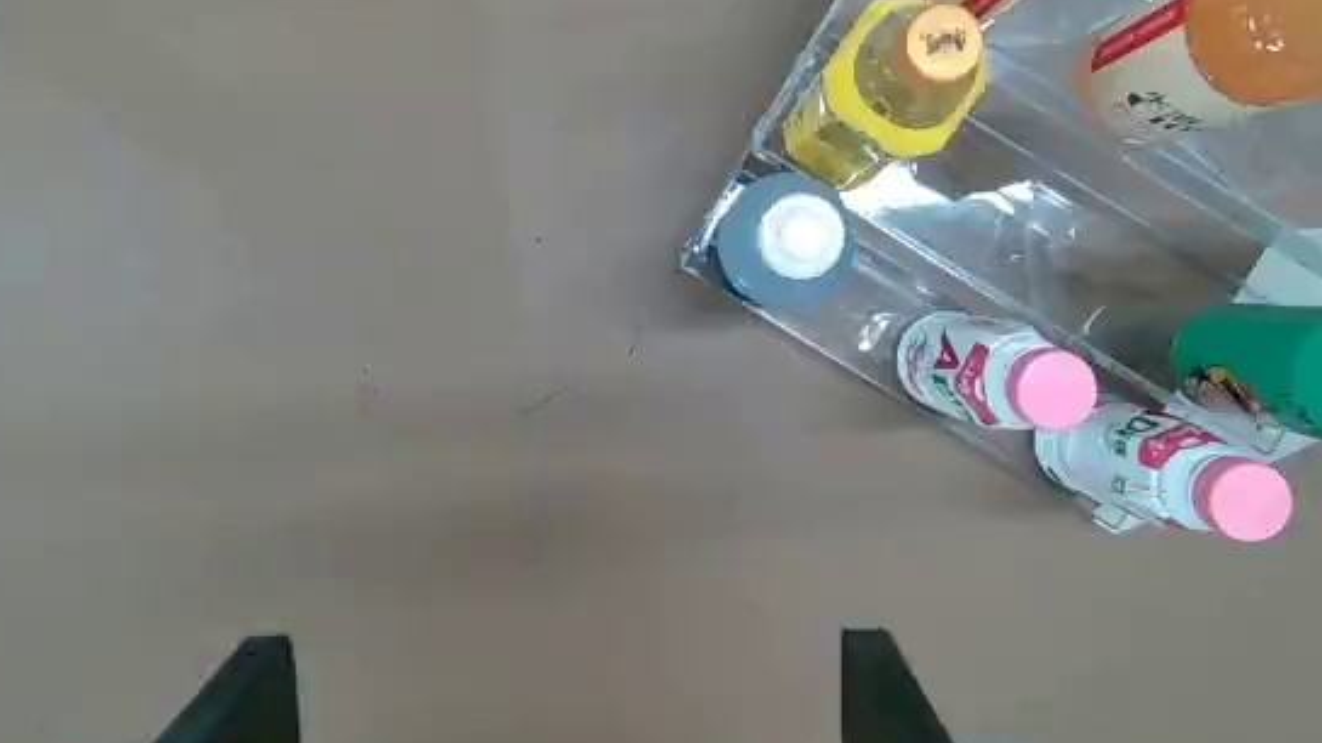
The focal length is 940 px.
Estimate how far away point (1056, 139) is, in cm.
59.0
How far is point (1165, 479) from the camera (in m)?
0.488
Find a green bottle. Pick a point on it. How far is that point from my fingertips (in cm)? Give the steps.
Where the fingertips would meet: at (577, 639), depth ~ 15.6 cm
Green bottle: at (1308, 367), depth ~ 43.6 cm
Ahead = object depth - fingertip depth = 43.6 - 15.6 = 28.0 cm
Right of the fingertips ~ 32.7 cm
Down from the fingertips ~ -2.8 cm
Total distance = sqrt(ahead**2 + right**2 + down**2) = sqrt(28.0**2 + 32.7**2 + (-2.8)**2) = 43.1 cm
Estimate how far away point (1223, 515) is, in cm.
45.2
